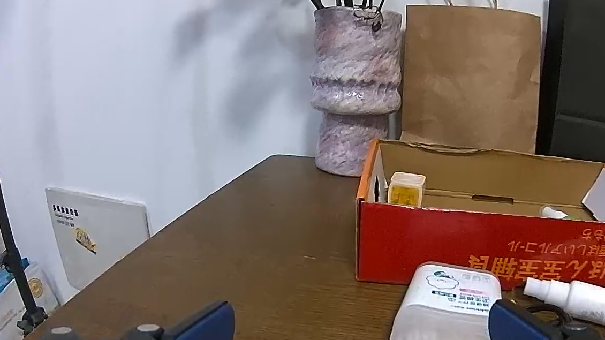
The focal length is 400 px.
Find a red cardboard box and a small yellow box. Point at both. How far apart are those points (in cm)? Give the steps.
Red cardboard box: pixel (471, 247), depth ≈ 29.9 cm
Small yellow box: pixel (406, 188), depth ≈ 45.9 cm
Difference across the image ≈ 6.1 cm
Depth difference = 45.9 - 29.9 = 16.0 cm
Distance = √(difference across the image² + depth difference²) = √(6.1² + 16.0²) = 17.1 cm
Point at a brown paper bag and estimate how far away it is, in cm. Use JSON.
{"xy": [471, 77], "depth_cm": 54.0}
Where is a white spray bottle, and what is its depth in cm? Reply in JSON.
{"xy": [582, 300], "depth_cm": 26.4}
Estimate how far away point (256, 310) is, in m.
0.279
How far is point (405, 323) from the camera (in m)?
0.216
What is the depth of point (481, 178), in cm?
51.1
